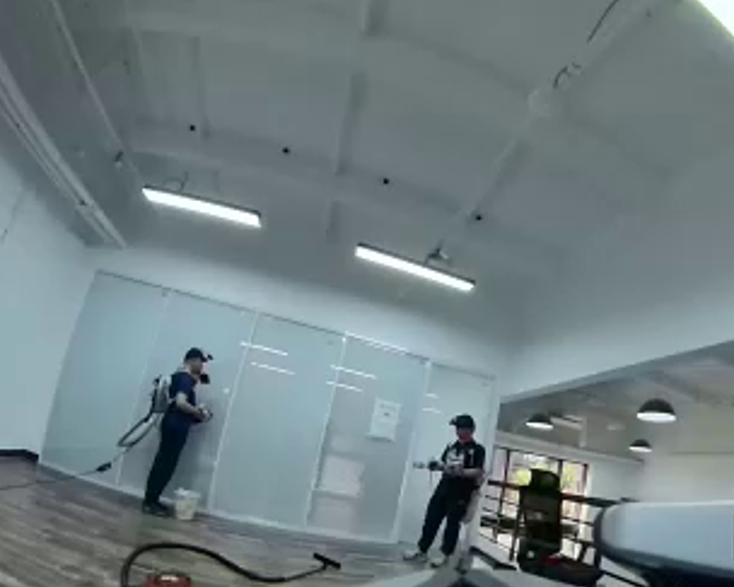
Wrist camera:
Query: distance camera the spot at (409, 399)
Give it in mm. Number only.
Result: 4412
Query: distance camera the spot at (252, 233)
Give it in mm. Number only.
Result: 4956
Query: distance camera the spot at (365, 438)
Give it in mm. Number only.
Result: 4169
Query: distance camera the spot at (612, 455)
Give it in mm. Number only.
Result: 5929
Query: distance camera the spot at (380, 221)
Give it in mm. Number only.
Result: 4516
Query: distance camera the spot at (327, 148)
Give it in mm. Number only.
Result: 3892
